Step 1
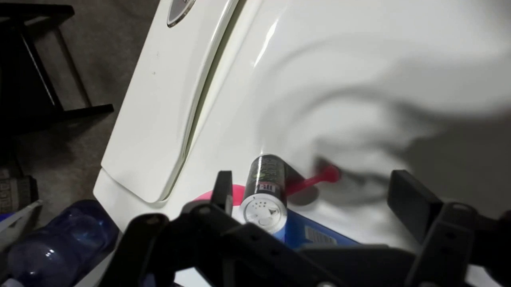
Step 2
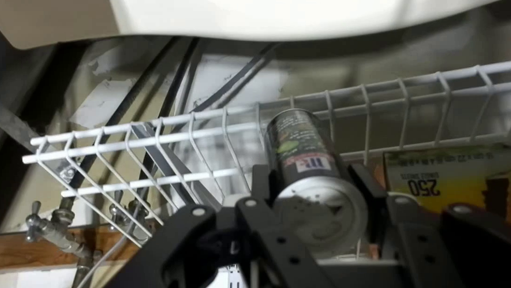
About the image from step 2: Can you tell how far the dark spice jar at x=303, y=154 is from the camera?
0.156m

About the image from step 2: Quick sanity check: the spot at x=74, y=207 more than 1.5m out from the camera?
Nope

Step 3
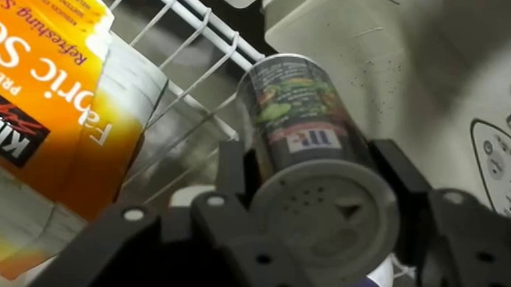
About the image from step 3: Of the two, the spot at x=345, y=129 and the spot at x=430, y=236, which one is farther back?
The spot at x=345, y=129

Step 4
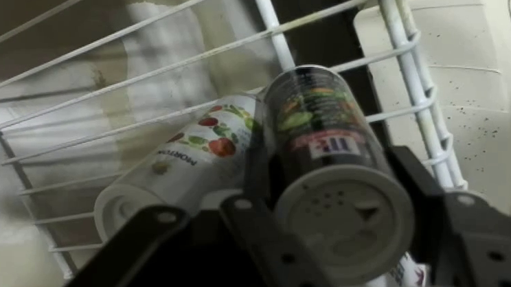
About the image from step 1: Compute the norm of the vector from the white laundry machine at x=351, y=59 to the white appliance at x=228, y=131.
0.151m

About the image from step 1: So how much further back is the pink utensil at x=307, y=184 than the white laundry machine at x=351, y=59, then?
0.043m

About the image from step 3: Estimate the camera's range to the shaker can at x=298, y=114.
0.161m

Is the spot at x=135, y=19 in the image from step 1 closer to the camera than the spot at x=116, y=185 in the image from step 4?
Nope

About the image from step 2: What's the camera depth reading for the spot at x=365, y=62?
0.733m

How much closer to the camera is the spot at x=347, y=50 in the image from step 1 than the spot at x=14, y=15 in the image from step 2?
0.144m

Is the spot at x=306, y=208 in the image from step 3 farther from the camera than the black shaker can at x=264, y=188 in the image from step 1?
Nope

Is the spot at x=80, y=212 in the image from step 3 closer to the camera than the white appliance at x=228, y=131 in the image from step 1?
Yep

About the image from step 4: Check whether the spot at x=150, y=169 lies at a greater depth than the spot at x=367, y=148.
Yep

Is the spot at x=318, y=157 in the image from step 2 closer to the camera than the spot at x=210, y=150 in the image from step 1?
Yep

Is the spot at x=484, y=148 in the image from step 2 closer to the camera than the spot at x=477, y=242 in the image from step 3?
Nope

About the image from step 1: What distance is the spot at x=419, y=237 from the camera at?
0.133m

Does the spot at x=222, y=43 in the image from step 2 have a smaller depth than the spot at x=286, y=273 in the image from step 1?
Nope

